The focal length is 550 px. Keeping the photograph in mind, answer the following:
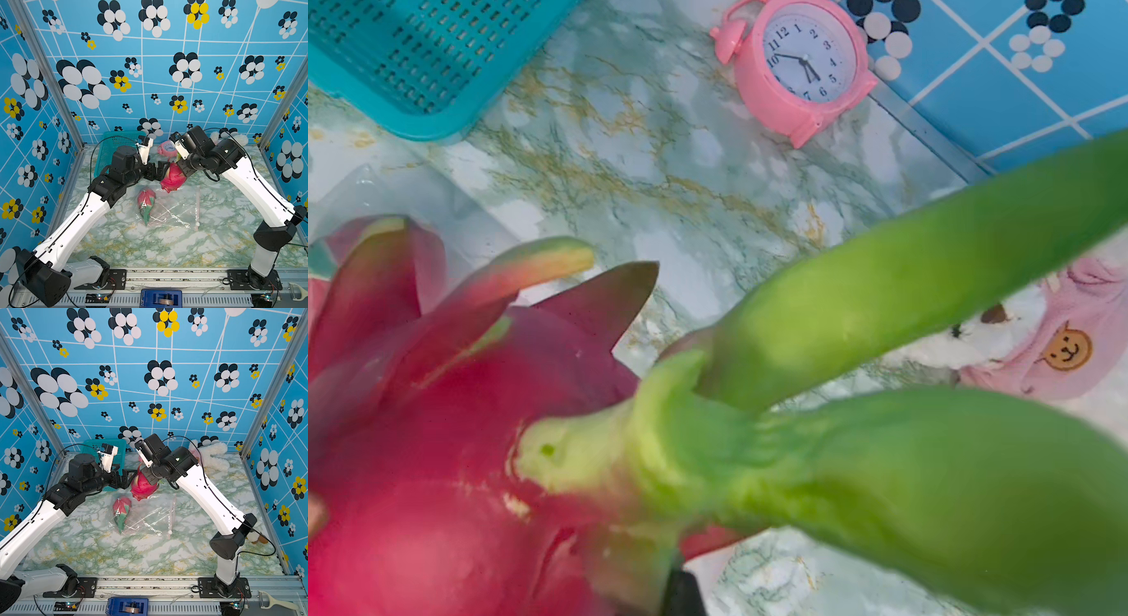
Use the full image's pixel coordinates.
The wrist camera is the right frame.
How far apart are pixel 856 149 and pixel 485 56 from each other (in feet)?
1.09

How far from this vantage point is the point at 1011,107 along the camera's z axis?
19.97 inches

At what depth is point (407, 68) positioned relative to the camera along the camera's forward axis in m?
0.39

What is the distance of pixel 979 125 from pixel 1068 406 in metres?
0.24

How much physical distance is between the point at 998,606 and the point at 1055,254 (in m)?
0.05

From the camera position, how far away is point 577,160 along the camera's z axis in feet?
1.40

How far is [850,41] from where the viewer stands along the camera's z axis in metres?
0.49

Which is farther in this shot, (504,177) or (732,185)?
(732,185)

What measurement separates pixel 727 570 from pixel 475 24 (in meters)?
0.44

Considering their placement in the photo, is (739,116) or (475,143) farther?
(739,116)

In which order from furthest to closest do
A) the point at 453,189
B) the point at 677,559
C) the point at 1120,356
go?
the point at 1120,356 → the point at 453,189 → the point at 677,559

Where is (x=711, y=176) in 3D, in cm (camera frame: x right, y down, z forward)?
(-0.7, -10.4, 46.8)

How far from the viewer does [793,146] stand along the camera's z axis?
50.0 cm

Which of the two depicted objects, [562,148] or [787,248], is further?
[787,248]

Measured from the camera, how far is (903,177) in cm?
53.8

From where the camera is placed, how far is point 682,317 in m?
0.44

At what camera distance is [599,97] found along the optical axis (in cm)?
44.3

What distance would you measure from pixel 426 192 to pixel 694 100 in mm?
233

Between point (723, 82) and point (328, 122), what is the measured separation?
31.8 centimetres

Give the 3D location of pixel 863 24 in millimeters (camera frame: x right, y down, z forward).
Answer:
(125, -237, 512)

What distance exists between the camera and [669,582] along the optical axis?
0.09 metres

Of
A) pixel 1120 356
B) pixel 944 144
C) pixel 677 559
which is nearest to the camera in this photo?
pixel 677 559

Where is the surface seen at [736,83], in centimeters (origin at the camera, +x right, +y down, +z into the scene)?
(1.4, -18.1, 47.9)
